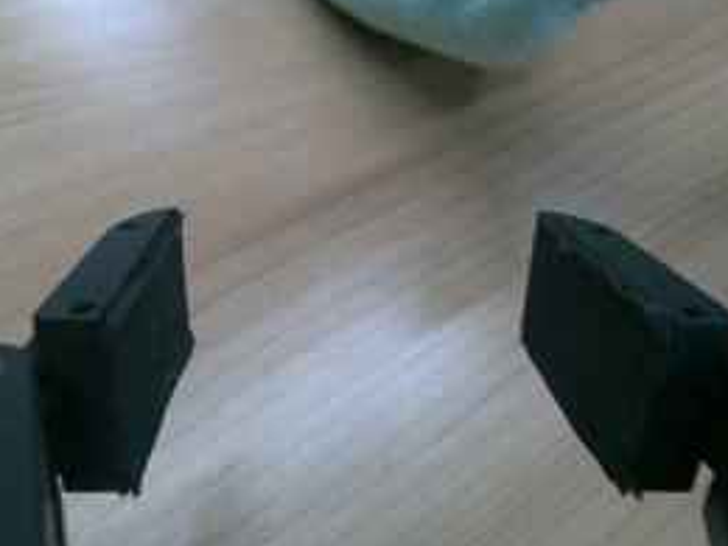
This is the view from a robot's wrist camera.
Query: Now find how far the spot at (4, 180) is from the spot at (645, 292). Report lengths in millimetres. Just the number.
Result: 182
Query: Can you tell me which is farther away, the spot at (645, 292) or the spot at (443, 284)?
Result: spot at (443, 284)
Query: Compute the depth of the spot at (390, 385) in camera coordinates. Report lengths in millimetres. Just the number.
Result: 162
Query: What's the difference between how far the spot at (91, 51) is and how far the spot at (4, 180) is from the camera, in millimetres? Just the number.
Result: 37
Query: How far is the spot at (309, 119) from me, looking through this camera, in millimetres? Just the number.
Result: 213
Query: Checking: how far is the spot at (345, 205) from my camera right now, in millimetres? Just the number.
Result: 194
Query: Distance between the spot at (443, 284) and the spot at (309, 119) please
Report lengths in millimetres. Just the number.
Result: 78
